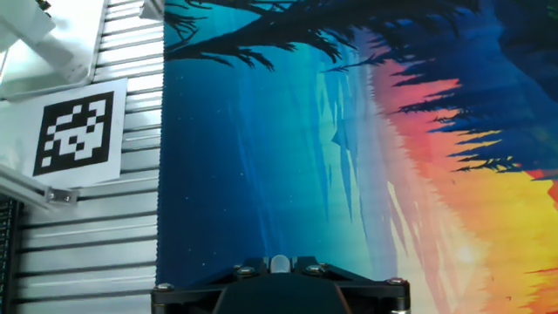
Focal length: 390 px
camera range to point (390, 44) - 67.8 centimeters
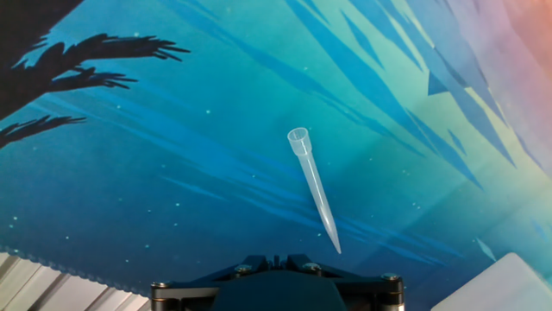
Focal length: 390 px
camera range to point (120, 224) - 30.4 centimeters
